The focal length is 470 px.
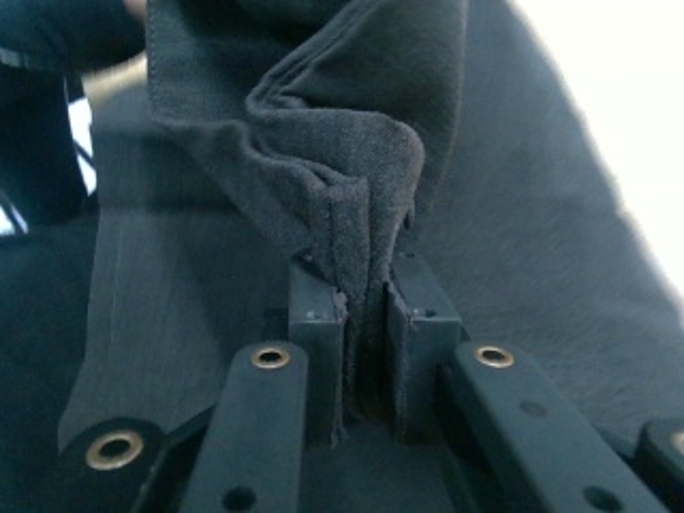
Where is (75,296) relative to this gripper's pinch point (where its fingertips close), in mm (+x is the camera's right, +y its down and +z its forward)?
(-153, 16, 141)

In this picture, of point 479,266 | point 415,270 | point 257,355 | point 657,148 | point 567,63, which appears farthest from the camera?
point 567,63

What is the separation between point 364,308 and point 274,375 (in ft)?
0.098

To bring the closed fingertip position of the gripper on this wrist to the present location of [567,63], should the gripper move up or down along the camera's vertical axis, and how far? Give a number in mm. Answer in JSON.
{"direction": "up", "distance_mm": 125}

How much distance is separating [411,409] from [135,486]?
4.7cm

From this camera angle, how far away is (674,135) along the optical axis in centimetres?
25.0

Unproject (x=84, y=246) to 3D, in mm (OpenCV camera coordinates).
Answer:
(-158, -6, 273)

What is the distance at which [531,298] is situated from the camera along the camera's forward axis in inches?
7.70

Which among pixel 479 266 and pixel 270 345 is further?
pixel 479 266

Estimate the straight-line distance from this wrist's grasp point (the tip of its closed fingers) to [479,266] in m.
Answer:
0.108

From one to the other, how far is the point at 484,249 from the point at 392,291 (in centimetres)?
13.3

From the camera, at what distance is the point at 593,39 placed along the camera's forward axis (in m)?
0.305

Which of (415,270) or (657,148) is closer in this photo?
(415,270)

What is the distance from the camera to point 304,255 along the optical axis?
0.336 feet

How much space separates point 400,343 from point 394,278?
0.050 feet

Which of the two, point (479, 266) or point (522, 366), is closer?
point (522, 366)

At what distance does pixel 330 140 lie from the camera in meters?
0.099

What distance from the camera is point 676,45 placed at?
0.292m

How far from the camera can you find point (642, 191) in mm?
231

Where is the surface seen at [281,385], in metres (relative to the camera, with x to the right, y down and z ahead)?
(-0.009, 0.018, 0.065)

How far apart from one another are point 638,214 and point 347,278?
190 millimetres

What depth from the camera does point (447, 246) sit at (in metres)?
0.209

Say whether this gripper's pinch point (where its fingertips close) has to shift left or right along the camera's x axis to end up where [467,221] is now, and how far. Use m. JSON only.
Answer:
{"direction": "right", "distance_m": 0.055}

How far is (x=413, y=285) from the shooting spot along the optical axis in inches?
3.50

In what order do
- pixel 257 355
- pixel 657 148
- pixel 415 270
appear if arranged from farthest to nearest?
1. pixel 657 148
2. pixel 415 270
3. pixel 257 355

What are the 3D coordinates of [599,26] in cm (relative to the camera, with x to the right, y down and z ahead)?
(16.7, -15.0, 31.3)

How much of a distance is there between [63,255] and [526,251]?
25.6 cm
